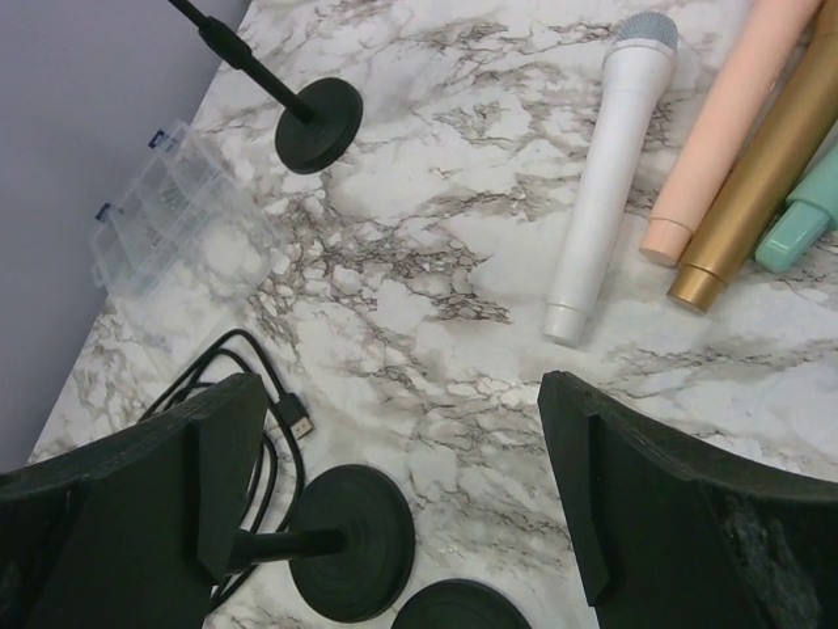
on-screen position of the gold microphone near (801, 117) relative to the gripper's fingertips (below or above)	above
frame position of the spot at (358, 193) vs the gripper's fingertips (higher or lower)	higher
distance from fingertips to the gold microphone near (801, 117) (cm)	30
